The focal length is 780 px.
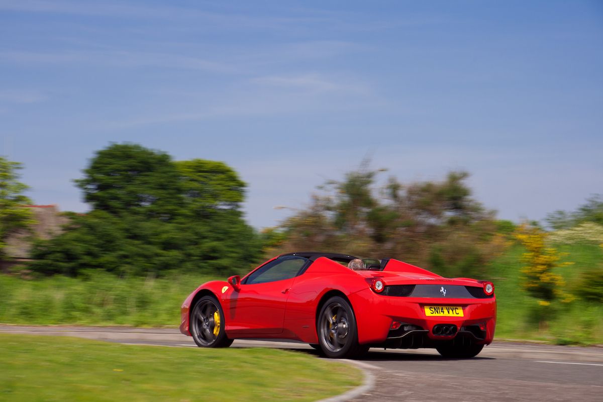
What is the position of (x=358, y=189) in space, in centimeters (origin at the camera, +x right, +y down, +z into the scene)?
(165, -34, 2288)

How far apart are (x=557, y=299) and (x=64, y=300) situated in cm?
1347

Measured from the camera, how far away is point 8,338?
9094 mm

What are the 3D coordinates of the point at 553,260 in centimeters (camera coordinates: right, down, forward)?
(492, 116, 1531)

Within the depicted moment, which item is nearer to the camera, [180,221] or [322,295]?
[322,295]

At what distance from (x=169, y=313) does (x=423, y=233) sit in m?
7.70

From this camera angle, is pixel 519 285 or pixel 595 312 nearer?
pixel 595 312

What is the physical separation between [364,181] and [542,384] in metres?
16.0

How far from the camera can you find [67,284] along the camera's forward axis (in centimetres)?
2472

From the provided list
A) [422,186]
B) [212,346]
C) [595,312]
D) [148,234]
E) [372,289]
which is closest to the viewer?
[372,289]

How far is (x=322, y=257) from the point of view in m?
9.98

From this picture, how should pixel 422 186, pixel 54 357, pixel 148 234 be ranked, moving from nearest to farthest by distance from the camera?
pixel 54 357
pixel 422 186
pixel 148 234

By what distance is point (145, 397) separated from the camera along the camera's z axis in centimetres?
575

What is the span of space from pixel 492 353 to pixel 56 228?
123ft

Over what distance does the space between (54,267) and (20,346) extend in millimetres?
33778

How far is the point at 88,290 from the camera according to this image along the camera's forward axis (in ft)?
74.2

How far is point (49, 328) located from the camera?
1784 centimetres

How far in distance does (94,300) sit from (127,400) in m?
17.3

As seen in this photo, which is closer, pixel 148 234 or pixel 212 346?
pixel 212 346

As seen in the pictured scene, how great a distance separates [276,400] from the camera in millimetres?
5938

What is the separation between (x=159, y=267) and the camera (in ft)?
140

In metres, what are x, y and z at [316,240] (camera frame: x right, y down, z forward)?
(0.45, 1.16, 22.84)

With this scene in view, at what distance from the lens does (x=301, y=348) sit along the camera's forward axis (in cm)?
1109
